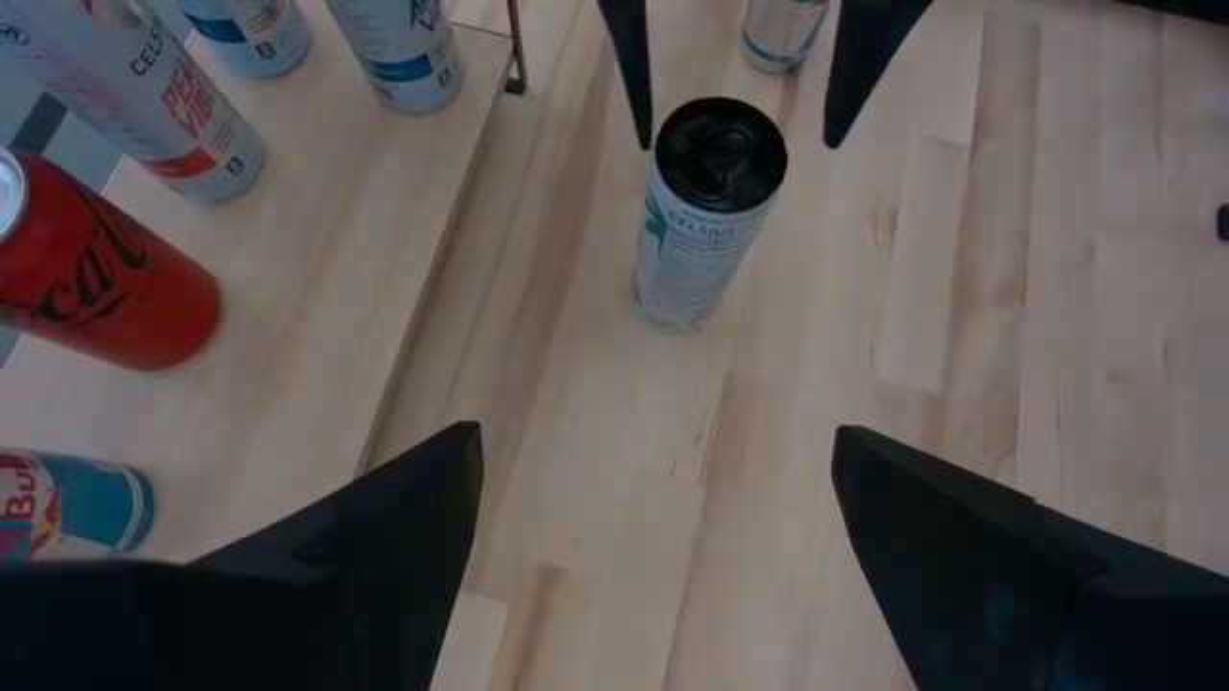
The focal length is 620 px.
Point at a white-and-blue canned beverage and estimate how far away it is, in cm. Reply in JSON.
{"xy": [398, 29], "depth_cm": 31.5}
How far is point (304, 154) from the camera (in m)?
0.37
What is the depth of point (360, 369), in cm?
33.6
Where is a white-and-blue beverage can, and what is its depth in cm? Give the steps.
Position in the image: (719, 164)
Endpoints: (646, 196), (757, 233)
Apparent span = sqrt((757 - 646)^2 + (233 - 196)^2) = 117 px
Actual span ≈ 5.1 cm
Depth = focal length * actual span / apparent span = 620 * 5.1 / 117 = 27.0 cm
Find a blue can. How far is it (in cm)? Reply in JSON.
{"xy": [73, 500], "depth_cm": 26.0}
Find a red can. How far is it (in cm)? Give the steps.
Position in the image: (104, 290)
Endpoints: (69, 345), (118, 210)
Apparent span = sqrt((118 - 69)^2 + (345 - 210)^2) = 144 px
Actual span ≈ 6.4 cm
Depth = focal length * actual span / apparent span = 620 * 6.4 / 144 = 27.6 cm
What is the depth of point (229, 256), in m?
0.35
